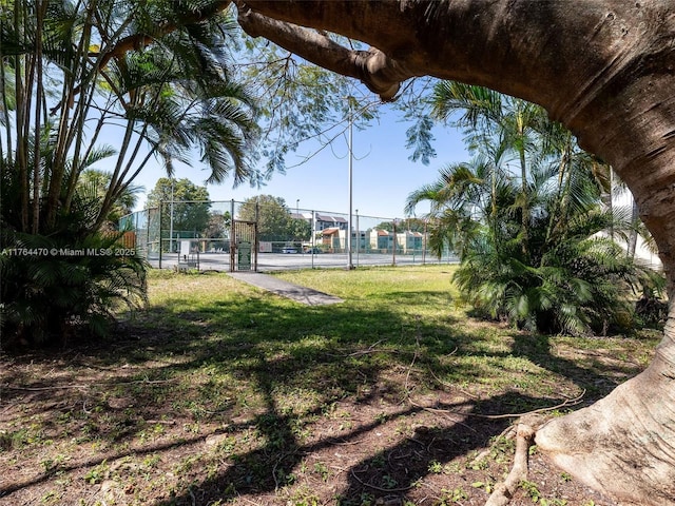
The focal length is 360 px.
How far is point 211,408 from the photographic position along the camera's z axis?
2.69 meters

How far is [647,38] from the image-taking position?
103 cm

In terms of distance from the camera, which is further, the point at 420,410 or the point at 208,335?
the point at 208,335

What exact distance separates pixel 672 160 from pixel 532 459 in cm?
164

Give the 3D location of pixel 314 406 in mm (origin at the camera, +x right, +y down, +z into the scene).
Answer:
(-173, 1169, 2742)

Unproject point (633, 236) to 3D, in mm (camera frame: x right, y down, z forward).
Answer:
(5664, -313, 6891)

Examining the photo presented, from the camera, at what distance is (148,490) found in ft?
5.83

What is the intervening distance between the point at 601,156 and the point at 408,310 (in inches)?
232

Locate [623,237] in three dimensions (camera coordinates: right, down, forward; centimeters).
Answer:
(449, -24, 565)

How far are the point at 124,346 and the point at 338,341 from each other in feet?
8.42

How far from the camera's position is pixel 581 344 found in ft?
15.5

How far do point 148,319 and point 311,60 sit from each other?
4816 millimetres

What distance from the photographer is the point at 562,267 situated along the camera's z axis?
523 cm

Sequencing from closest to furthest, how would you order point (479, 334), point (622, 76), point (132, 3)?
point (622, 76)
point (132, 3)
point (479, 334)

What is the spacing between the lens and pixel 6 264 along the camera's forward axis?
141 inches

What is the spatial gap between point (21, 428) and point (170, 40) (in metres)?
4.19

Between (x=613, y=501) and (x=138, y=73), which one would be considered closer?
(x=613, y=501)

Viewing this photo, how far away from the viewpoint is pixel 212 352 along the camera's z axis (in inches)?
162

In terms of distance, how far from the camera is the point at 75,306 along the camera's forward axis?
13.2 feet

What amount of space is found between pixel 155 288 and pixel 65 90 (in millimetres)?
5871

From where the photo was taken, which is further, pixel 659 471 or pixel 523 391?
pixel 523 391

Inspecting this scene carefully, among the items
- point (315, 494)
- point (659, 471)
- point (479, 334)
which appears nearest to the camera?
point (659, 471)

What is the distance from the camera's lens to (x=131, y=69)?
14.5 ft
